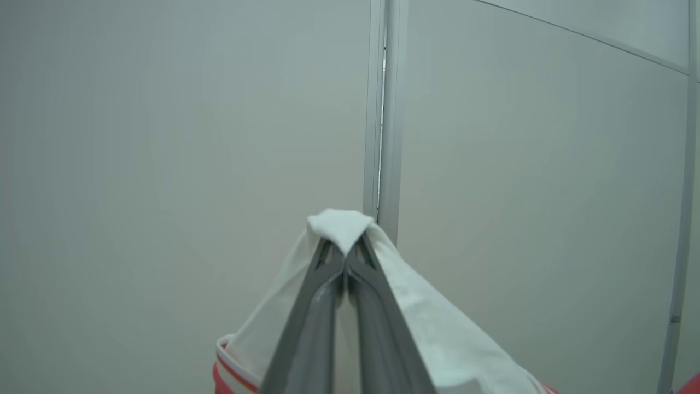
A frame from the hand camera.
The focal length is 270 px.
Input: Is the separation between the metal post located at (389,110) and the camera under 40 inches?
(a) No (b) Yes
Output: b
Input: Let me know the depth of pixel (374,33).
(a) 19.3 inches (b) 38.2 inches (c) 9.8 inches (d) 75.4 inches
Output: a
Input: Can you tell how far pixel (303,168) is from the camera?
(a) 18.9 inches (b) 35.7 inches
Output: a
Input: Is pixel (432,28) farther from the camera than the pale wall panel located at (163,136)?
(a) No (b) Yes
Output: b
